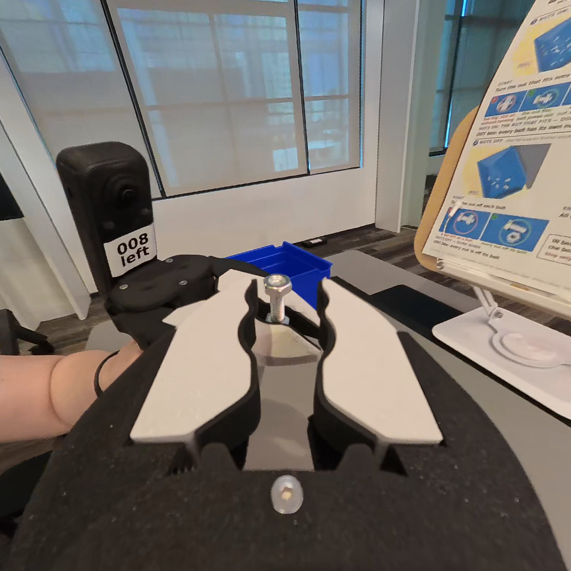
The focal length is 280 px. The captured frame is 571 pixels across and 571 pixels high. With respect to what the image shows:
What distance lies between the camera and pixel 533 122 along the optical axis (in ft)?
1.108

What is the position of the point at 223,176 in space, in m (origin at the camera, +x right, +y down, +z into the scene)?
(-0.619, -1.068, 2.832)

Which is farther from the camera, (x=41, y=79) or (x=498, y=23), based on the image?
(x=498, y=23)

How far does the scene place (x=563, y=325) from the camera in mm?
1522

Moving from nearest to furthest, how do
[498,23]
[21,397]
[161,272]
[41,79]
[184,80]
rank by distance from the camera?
1. [161,272]
2. [21,397]
3. [41,79]
4. [184,80]
5. [498,23]

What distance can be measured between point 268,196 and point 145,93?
130.9 cm

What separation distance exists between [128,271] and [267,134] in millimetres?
3064

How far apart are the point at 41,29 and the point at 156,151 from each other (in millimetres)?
929

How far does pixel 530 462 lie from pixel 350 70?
3.659 meters

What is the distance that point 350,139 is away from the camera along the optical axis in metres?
3.282

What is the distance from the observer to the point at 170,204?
264.5 cm

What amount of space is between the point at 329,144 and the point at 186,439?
11.656ft

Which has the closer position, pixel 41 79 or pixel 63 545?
pixel 63 545

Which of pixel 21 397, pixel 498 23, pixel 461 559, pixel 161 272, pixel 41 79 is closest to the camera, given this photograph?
pixel 461 559

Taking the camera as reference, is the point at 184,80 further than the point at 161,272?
Yes

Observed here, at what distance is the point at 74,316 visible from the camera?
2.336 metres

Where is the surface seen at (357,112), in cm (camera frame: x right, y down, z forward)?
(80.4, -190.2, 320.5)

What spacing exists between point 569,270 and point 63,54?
10.152ft

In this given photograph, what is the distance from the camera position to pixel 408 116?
2919mm

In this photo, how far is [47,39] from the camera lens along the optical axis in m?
2.063

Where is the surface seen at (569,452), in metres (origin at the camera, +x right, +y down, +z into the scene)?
(0.302, 0.180, 0.280)

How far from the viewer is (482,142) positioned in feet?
1.265

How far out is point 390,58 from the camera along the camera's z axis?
9.597ft
